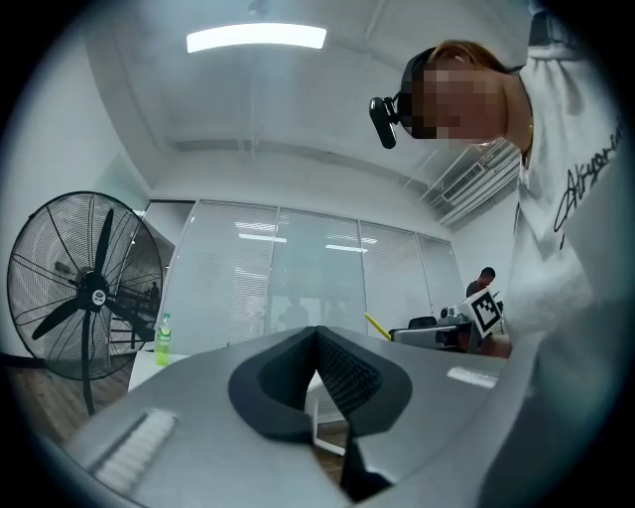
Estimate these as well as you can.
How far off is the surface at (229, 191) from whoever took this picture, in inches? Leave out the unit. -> 69.5
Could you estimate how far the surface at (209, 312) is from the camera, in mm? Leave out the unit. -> 1226
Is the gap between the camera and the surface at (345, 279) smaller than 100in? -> Yes
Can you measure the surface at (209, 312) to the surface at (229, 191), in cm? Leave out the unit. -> 151.2
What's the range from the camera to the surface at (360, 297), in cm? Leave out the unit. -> 164.3
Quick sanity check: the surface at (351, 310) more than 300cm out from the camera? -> No
